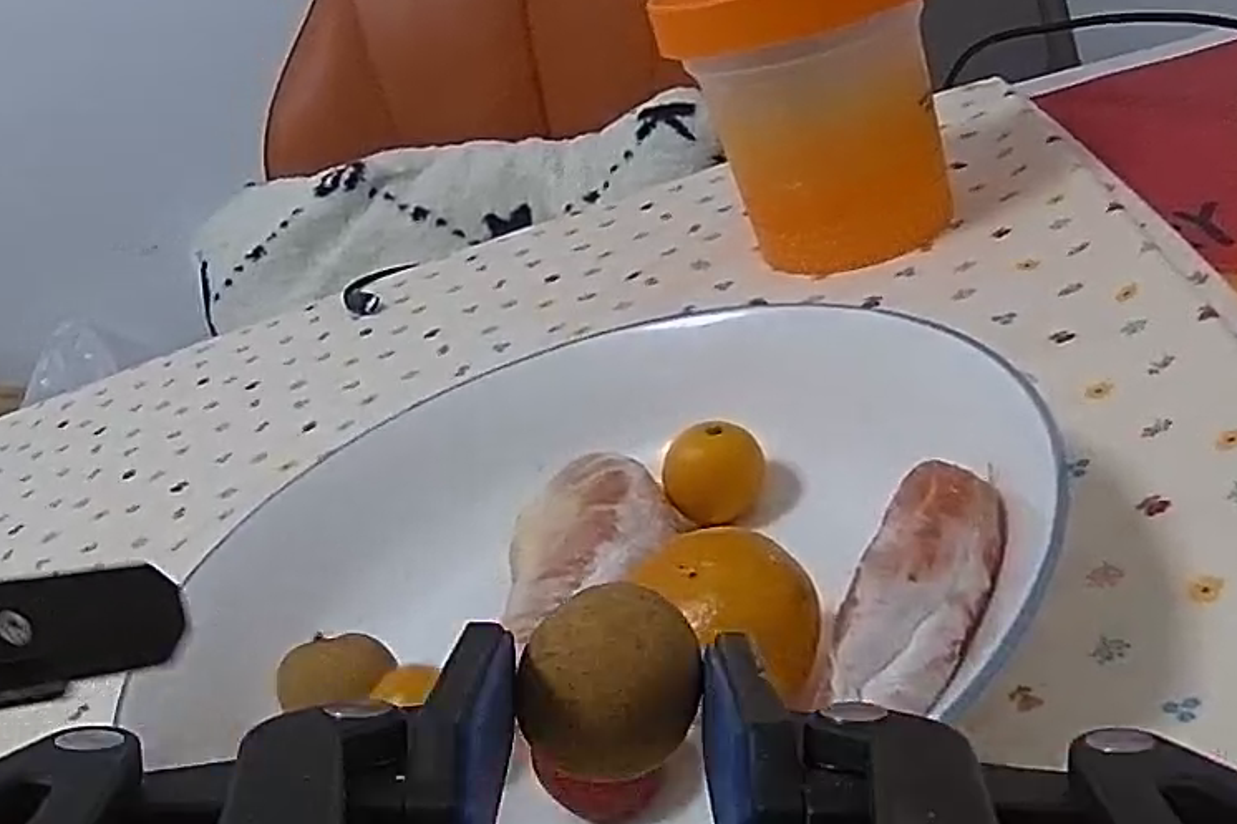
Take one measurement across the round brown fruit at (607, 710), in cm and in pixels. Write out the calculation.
Real size ≈ 2.1 cm
Endpoints: (607, 586), (607, 783)
Size in pixels = 783 − 586 = 197 px
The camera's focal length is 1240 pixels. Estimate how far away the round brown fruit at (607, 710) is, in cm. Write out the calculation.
Depth = focal length × real size ÷ size in pixels = 1240 × 2.1 ÷ 197 = 13.2 cm
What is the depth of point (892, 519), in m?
0.219
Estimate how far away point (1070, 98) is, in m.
0.517
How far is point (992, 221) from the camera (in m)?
0.420
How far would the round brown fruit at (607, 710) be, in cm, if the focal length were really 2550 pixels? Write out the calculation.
Depth = focal length × real size ÷ size in pixels = 2550 × 2.1 ÷ 197 = 27.2 cm
